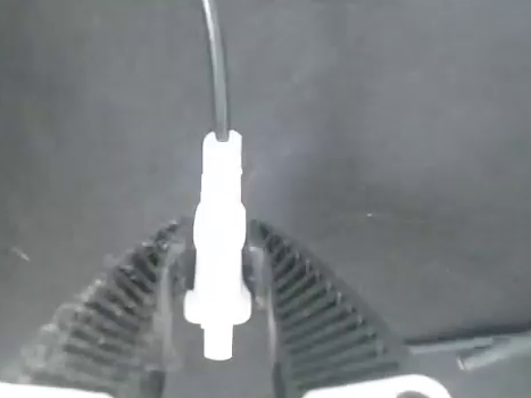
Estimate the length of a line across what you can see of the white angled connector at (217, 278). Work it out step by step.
Actual span: about 5.0 cm
Endpoints: (217, 141), (217, 359)
Span in the image = 359 - 141 = 218 px
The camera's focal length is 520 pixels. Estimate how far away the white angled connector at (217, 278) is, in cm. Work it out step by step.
Distance = focal length * actual span / span in the image = 520 * 5.0 / 218 = 11.9 cm
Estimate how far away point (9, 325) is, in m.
0.18
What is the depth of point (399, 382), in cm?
7.9
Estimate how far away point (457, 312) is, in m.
0.18
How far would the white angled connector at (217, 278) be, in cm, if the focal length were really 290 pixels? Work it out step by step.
Distance = focal length * actual span / span in the image = 290 * 5.0 / 218 = 6.7 cm
